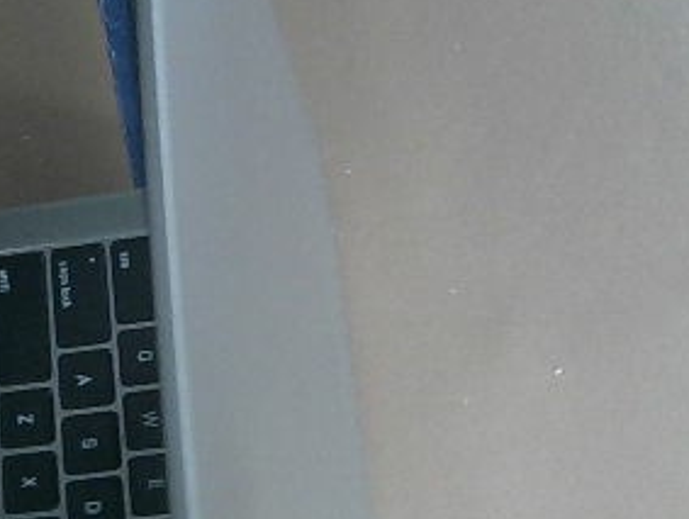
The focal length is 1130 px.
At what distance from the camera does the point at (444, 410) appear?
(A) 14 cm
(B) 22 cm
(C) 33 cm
C

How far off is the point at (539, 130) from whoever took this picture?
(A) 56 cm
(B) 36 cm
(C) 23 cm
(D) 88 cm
B

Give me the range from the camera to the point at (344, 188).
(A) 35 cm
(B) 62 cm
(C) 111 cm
A

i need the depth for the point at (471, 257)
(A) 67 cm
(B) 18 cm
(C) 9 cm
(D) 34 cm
D

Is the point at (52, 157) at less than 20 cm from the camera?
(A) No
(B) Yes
A

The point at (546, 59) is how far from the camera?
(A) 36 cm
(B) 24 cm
A

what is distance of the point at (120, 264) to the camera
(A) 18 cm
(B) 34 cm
B

